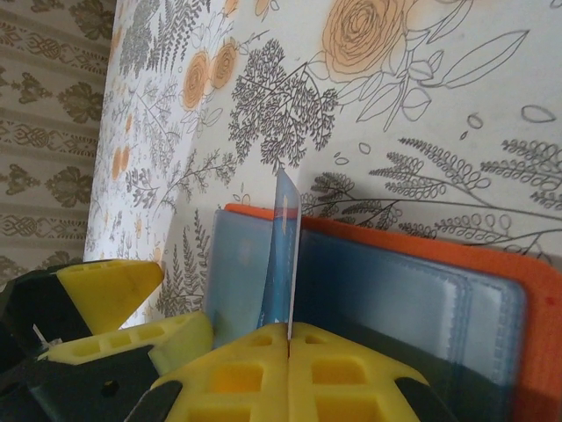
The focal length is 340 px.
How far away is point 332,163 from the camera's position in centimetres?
12.4

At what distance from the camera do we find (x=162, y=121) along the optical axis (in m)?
0.283

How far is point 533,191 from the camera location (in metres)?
0.075

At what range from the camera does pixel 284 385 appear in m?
0.062

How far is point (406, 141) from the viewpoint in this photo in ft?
0.331

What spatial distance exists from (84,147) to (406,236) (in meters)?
0.619

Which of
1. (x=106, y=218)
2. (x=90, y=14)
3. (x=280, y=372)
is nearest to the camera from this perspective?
(x=280, y=372)

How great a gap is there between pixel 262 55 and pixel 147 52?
0.231 m

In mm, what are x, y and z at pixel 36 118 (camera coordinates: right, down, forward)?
(-388, -145, 532)

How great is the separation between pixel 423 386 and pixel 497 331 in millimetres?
21

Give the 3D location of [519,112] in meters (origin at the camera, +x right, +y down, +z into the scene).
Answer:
(0.054, -0.023, 0.078)

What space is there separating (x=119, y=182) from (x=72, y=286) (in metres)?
0.185

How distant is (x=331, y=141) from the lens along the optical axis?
12.5cm

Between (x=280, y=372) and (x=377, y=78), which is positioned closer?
(x=280, y=372)

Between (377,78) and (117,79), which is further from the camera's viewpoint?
(117,79)

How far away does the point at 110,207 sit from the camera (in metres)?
0.403

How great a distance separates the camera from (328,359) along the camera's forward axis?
71mm

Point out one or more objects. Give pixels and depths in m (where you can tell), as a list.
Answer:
- open card holder [535,308]: 0.066 m
- blue card [283,255]
